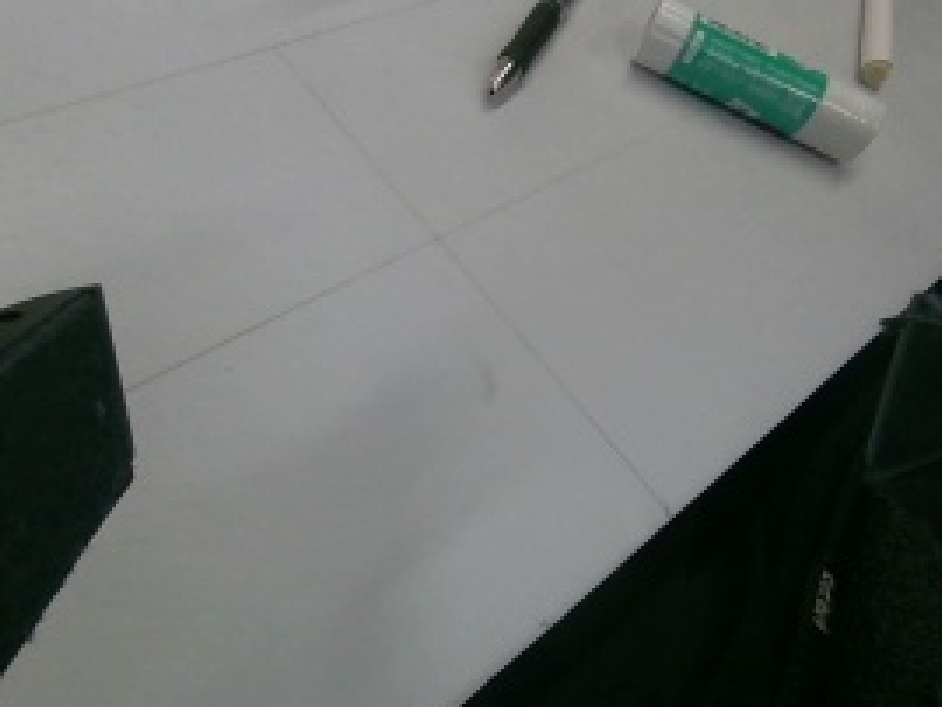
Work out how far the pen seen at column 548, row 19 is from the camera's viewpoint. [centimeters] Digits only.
28.7
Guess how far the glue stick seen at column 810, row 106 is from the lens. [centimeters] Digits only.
28.6
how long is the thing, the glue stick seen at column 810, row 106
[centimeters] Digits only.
9.5
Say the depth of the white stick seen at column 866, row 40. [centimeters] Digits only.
34.4
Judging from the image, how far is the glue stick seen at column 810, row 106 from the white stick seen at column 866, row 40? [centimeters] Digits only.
9.5
